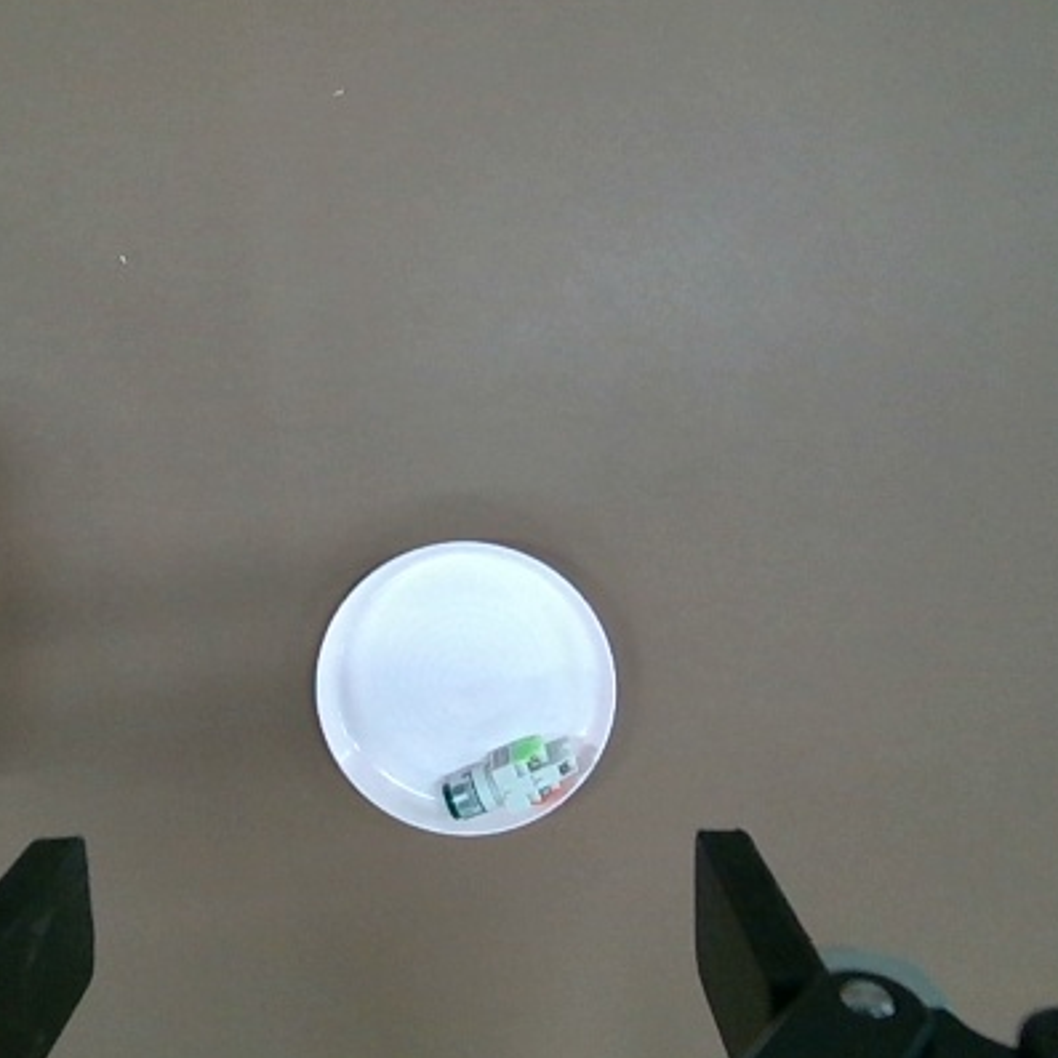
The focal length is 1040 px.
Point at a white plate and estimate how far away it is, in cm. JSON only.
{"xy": [465, 648], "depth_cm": 64.2}
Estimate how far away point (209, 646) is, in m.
0.654
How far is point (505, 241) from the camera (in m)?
0.626
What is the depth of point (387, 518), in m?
0.642
